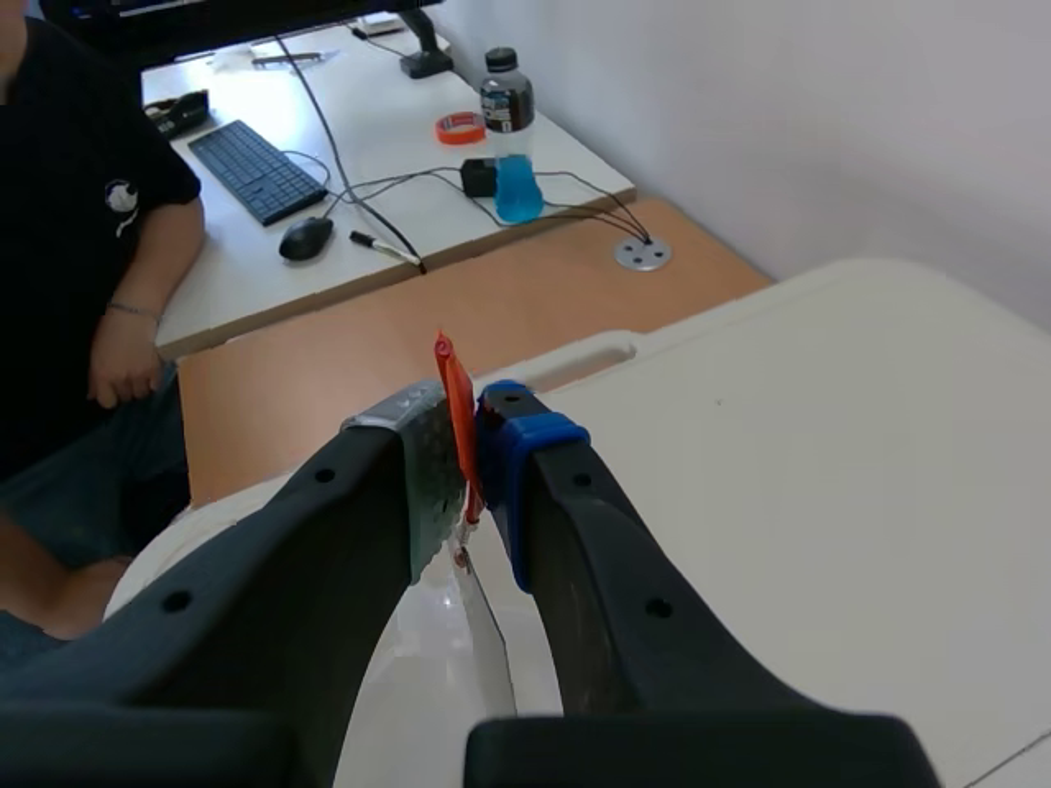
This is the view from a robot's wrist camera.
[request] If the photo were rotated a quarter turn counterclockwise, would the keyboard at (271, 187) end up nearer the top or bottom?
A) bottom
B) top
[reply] A) bottom
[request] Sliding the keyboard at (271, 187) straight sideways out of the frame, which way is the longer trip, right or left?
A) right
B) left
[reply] A) right
